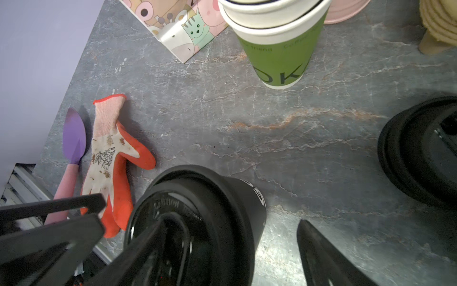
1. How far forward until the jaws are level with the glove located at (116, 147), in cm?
Around 16.1 cm forward.
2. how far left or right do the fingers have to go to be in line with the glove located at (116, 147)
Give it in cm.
Looks like 18.4 cm to the left.
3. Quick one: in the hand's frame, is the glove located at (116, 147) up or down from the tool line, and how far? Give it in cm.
It's 3.8 cm down in the gripper's frame.
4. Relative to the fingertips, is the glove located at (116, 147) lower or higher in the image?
In the image, the glove located at (116, 147) appears higher than the fingertips.
